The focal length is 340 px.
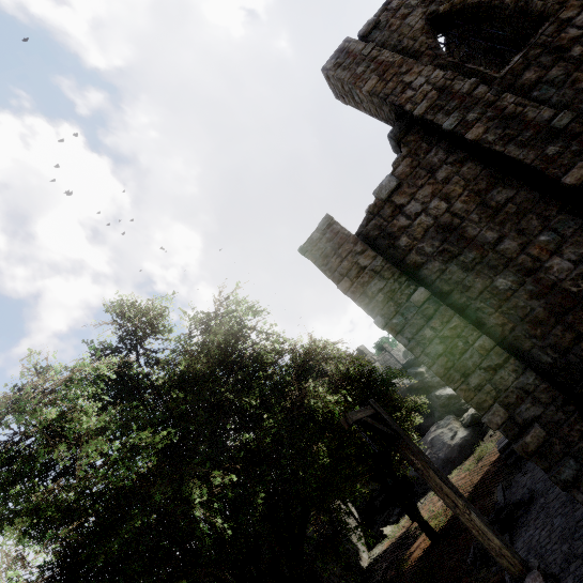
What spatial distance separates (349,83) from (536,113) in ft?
17.5

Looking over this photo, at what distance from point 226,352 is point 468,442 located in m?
27.6

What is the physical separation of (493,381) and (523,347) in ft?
3.18

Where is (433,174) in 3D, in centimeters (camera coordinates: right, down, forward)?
(364, -296, 858)

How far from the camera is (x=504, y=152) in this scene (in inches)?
297

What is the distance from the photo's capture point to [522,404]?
252 inches

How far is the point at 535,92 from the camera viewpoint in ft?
25.7

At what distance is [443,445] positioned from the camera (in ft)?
98.9

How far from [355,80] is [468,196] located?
5.17 m

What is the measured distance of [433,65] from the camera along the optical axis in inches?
370

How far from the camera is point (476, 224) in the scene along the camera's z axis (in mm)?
7798

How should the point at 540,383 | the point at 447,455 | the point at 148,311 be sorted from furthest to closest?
the point at 447,455, the point at 148,311, the point at 540,383

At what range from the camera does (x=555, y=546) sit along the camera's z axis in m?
8.20

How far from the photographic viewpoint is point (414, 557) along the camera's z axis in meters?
18.0

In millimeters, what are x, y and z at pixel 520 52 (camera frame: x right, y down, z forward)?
(5720, -5940, 8334)

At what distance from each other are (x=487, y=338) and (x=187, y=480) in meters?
6.90

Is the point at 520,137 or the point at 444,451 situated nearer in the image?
the point at 520,137

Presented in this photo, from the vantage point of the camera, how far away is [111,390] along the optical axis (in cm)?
1046

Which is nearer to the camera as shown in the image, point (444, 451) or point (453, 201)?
point (453, 201)

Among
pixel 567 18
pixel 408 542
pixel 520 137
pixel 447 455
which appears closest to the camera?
pixel 520 137

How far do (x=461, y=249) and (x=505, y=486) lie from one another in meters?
14.6

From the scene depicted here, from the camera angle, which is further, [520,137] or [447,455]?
[447,455]

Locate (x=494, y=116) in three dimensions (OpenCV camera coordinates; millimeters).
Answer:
(4764, -4095, 7832)
